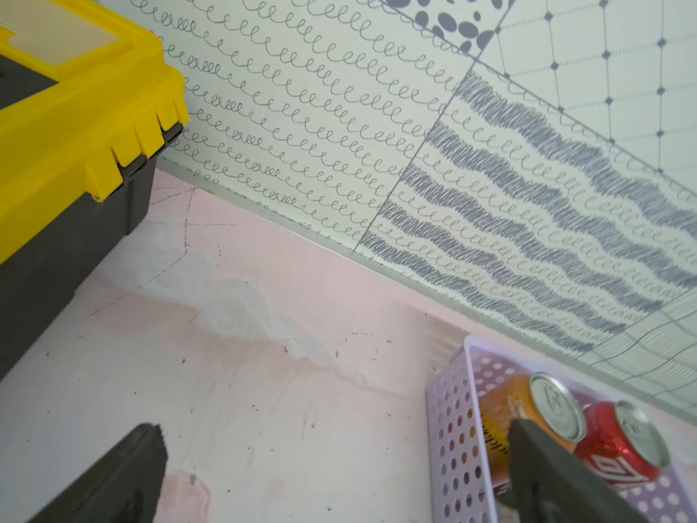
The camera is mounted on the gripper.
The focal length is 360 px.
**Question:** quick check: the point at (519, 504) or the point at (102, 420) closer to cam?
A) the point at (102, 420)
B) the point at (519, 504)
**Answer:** B

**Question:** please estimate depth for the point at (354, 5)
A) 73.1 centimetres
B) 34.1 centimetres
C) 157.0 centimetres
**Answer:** B

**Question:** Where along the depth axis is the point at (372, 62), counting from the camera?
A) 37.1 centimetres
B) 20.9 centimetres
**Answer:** A

